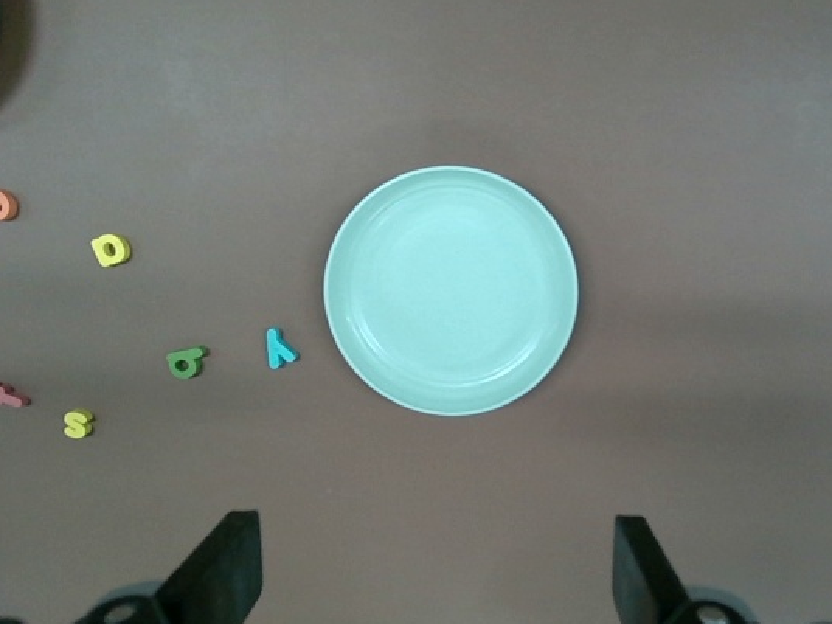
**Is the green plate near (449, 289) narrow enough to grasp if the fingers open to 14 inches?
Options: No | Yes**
Yes

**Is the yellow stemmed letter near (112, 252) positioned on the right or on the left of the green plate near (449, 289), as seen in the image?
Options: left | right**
left

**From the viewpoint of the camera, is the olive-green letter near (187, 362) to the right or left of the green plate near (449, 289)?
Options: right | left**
left

